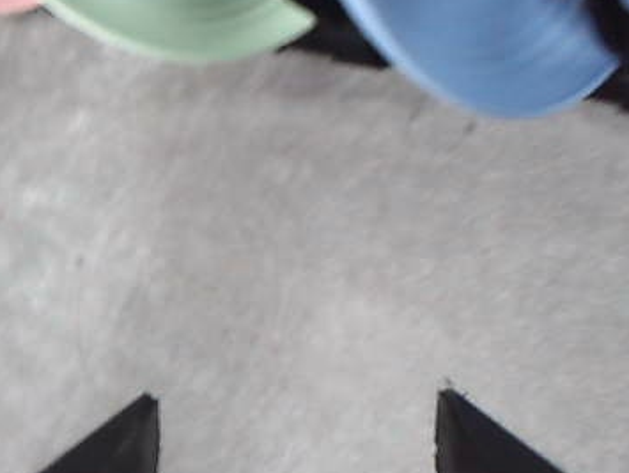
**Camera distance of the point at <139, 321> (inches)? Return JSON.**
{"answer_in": 14.6}

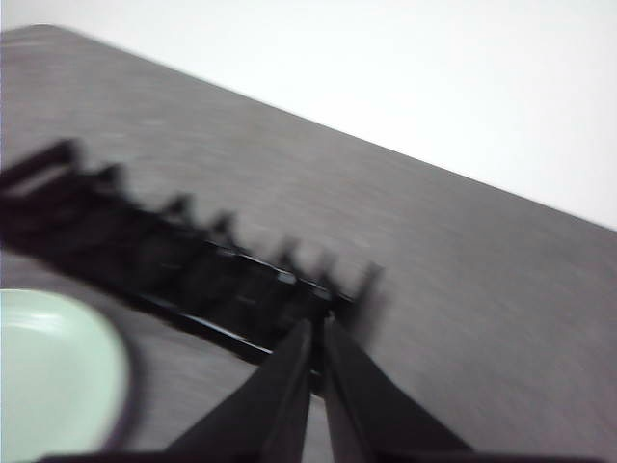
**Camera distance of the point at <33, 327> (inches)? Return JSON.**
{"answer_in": 15.3}

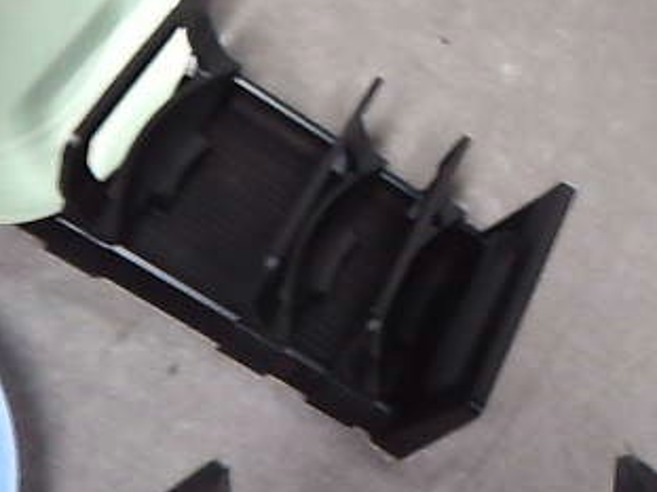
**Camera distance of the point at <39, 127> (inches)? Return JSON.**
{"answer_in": 15.3}

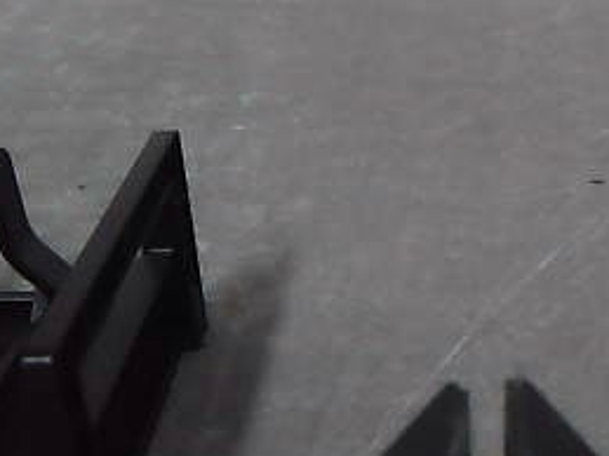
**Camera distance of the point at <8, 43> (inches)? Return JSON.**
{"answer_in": 25.3}

